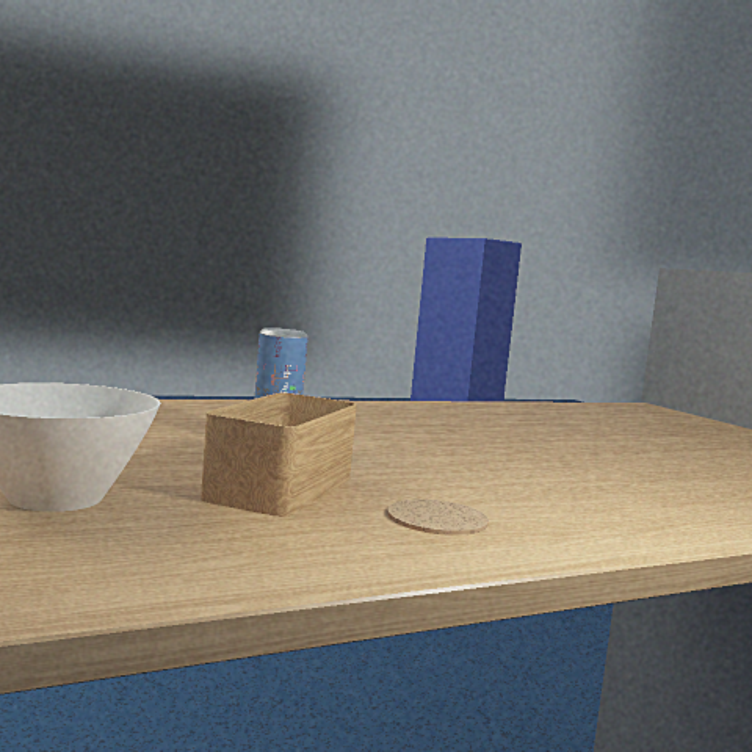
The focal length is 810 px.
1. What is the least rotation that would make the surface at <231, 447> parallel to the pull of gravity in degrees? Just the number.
0
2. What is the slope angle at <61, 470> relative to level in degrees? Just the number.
61
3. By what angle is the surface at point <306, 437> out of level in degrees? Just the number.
90
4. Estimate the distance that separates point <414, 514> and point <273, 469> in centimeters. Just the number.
13
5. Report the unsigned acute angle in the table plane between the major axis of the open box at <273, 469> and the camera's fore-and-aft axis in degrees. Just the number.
18
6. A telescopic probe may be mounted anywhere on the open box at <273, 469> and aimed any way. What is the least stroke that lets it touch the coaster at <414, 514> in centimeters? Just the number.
7
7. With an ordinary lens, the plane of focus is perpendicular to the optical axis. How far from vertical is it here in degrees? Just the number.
7
